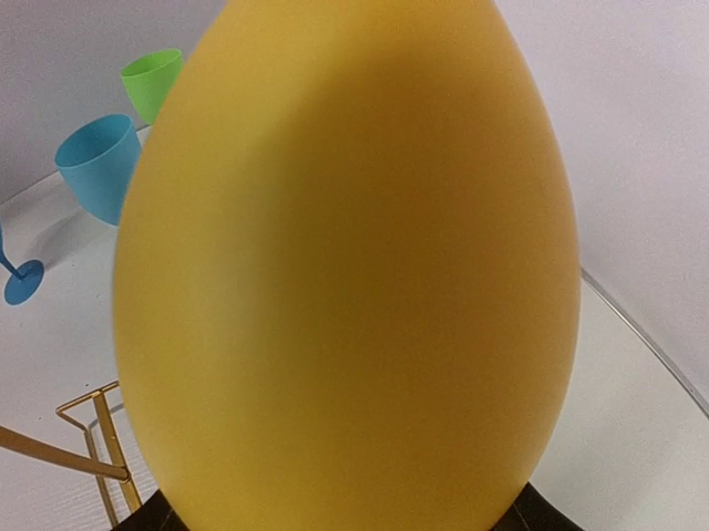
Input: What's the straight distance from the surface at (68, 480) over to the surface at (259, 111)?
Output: 37.9 cm
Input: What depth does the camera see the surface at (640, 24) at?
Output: 20.5 cm
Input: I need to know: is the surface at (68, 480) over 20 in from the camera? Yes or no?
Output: No
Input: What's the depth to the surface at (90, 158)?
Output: 30.4 cm
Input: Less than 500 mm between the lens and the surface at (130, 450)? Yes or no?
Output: Yes
